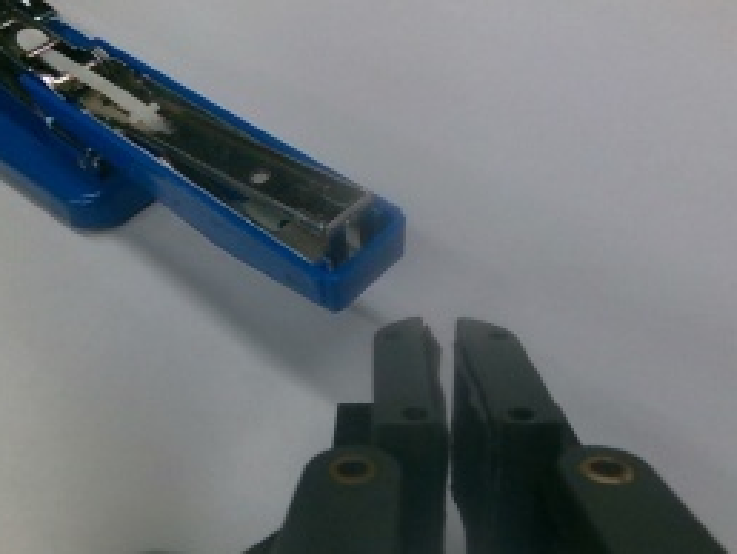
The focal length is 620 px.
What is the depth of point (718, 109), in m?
0.203
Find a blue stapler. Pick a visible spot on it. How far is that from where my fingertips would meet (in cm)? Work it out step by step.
Where the fingertips would meet: at (433, 366), depth ~ 11.2 cm
Blue stapler: at (98, 135), depth ~ 15.2 cm
Ahead = object depth - fingertip depth = 15.2 - 11.2 = 4.0 cm
Right of the fingertips ~ -7.9 cm
Down from the fingertips ~ -5.4 cm
Distance = sqrt(ahead**2 + right**2 + down**2) = sqrt(4.0**2 + (-7.9)**2 + (-5.4)**2) = 10.4 cm
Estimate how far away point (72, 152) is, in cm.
17.1
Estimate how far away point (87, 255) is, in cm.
16.8
